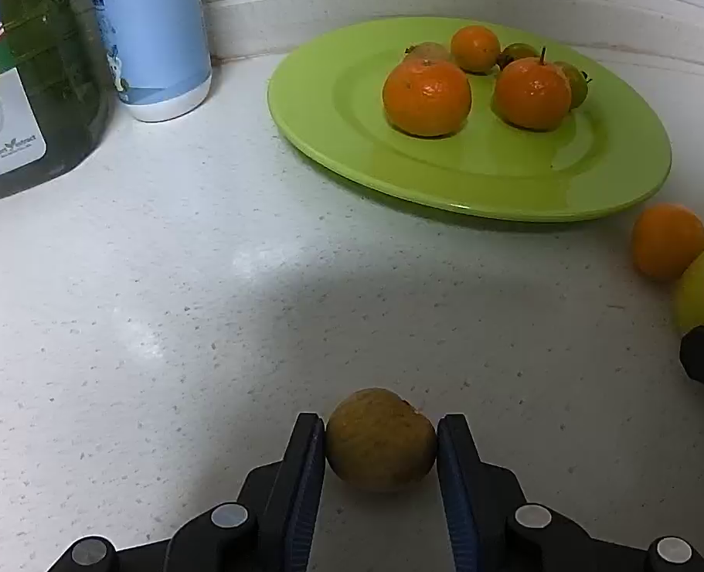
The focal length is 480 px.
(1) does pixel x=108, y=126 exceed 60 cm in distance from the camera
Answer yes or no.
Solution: No
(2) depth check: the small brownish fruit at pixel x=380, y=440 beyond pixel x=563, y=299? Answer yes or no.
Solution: No
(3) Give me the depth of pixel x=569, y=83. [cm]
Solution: 21.6 cm
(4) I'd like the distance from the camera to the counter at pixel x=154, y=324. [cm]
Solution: 16.2 cm
